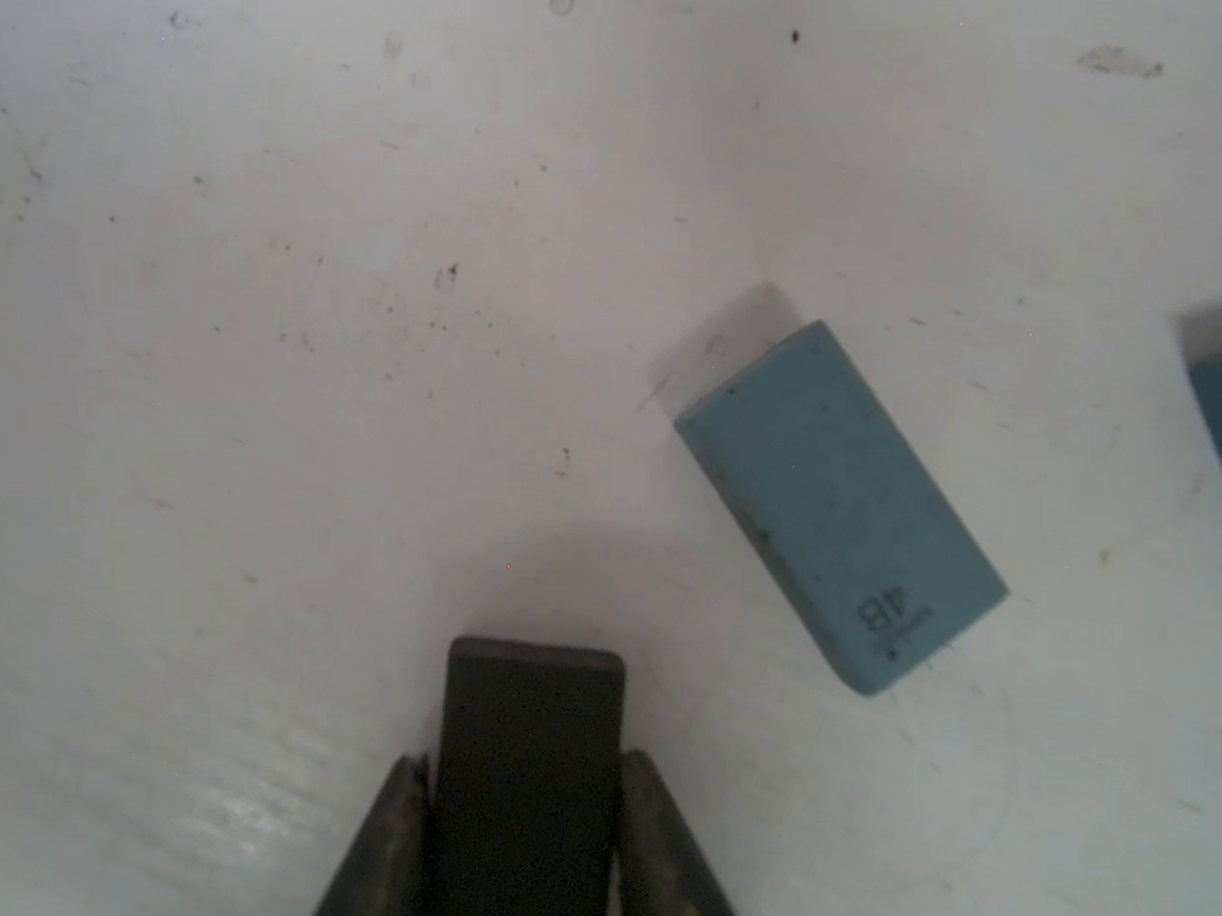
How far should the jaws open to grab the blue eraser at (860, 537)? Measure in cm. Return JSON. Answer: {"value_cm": 2.5}
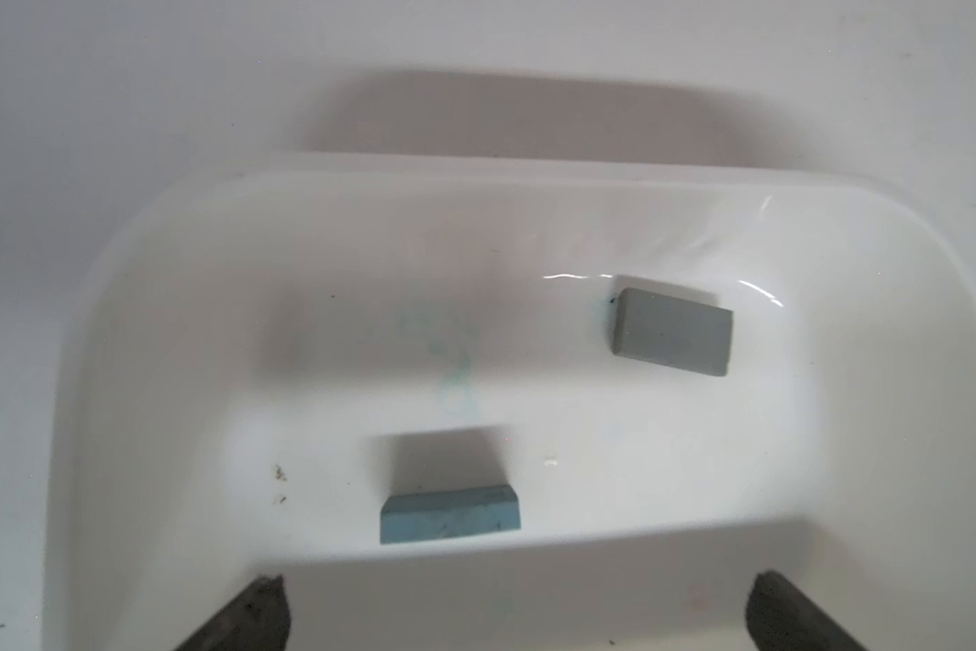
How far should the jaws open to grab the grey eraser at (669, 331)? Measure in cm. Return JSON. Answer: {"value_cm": 2.5}
